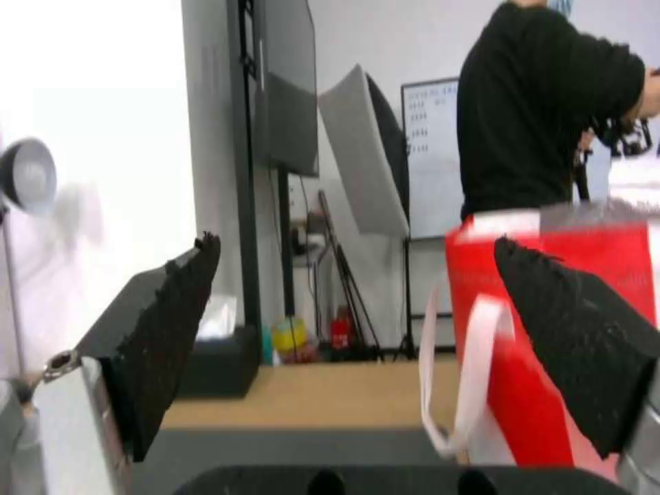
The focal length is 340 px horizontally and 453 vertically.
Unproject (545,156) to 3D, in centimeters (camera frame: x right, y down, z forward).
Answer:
(66.8, -22.0, 101.5)

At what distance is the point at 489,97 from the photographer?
1.038 meters

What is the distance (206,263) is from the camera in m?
0.108

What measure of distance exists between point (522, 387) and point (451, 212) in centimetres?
256.8

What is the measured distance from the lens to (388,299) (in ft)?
9.629

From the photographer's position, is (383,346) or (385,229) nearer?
(385,229)

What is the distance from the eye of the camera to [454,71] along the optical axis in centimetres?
271.2

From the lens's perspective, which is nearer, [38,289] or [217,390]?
[217,390]

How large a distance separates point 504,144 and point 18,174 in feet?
4.122

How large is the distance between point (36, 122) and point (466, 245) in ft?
3.511

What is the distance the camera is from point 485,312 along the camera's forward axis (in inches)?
10.40

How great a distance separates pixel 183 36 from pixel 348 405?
0.757m

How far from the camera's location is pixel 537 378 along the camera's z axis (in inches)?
9.79

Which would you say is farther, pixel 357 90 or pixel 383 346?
pixel 383 346

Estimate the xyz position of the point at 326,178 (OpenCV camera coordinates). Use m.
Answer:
(-0.040, -0.468, 2.883)

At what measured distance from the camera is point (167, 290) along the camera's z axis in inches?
3.43

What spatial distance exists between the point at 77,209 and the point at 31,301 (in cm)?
23.9

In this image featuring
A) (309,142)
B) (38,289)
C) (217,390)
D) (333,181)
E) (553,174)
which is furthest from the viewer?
(333,181)

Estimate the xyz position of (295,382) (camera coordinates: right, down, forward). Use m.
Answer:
(-0.081, 0.227, 0.752)

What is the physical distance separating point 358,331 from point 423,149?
4.019 feet

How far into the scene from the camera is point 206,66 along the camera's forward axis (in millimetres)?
909

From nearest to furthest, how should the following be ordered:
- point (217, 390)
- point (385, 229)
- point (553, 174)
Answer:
point (217, 390) < point (553, 174) < point (385, 229)

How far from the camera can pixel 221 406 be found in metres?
0.680
